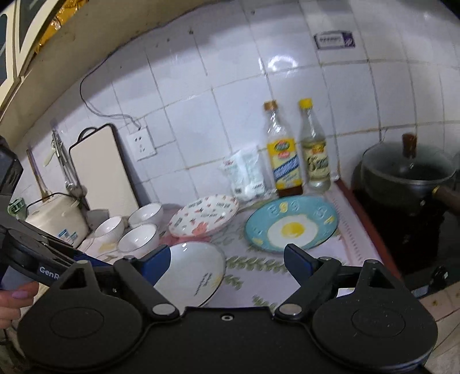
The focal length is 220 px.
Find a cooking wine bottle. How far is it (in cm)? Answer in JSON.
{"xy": [285, 162], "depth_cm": 52.9}
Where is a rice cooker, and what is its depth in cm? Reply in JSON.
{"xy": [59, 217], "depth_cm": 62.9}
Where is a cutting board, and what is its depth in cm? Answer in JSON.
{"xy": [96, 158], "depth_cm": 65.9}
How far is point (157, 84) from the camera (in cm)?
53.5
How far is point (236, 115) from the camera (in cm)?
55.2
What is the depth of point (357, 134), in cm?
50.7
